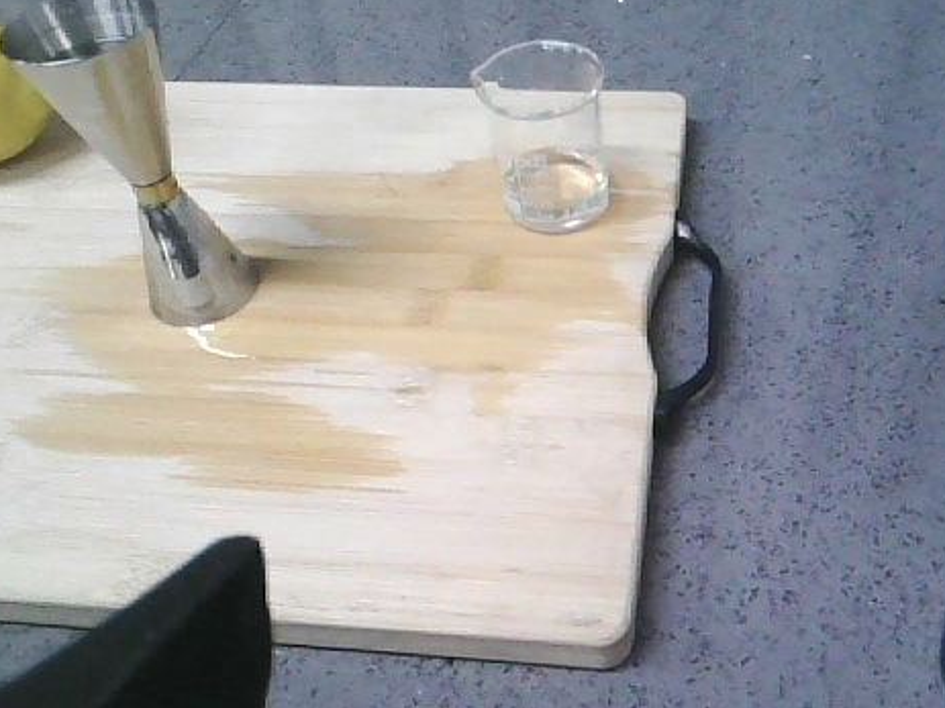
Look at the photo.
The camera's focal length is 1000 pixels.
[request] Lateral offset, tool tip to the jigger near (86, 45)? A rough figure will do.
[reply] Relative to the jaws, the side-to-side position of the jigger near (86, 45) is 0.16 m to the left.
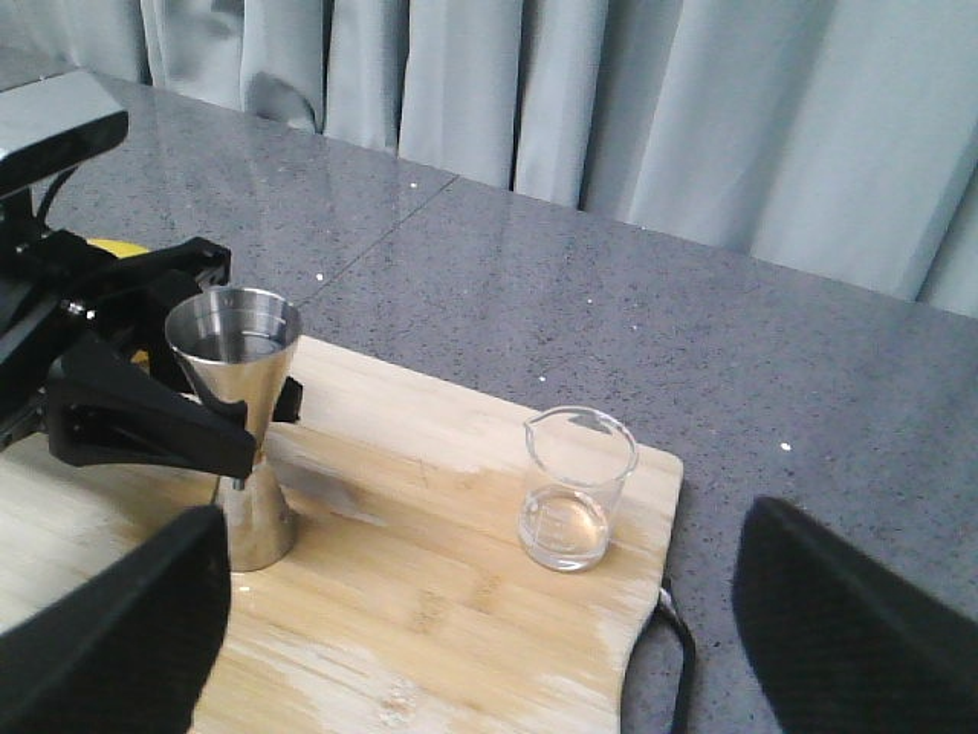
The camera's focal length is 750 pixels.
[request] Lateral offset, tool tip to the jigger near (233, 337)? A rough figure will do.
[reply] Relative to the jaws, the side-to-side position of the jigger near (233, 337) is 0.10 m to the left.
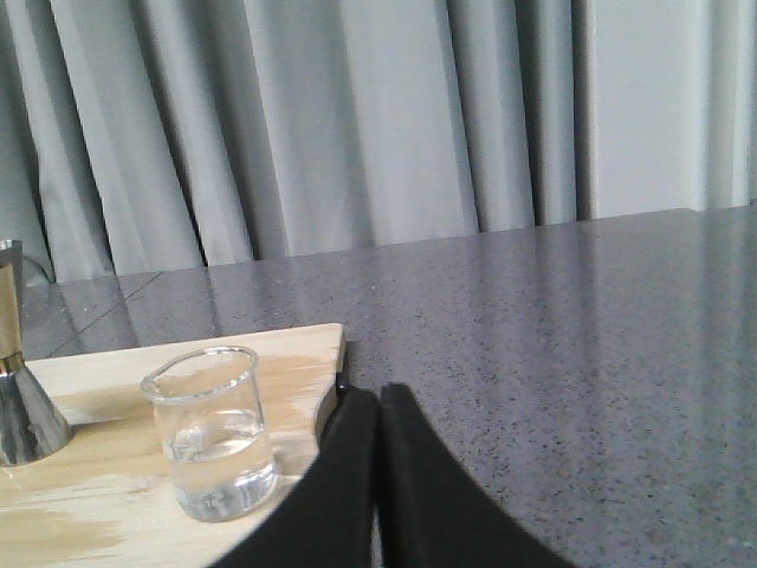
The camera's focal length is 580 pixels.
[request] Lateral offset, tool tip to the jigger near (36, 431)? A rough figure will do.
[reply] Relative to the jaws, the side-to-side position of the jigger near (36, 431) is 0.19 m to the left.
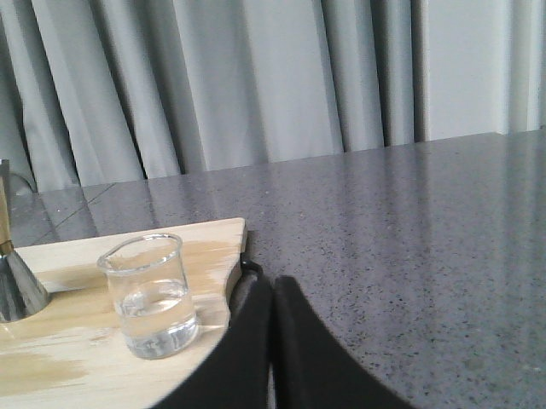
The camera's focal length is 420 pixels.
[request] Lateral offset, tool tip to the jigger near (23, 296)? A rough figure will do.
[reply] Relative to the jaws, the side-to-side position of the jigger near (23, 296) is 0.19 m to the left.
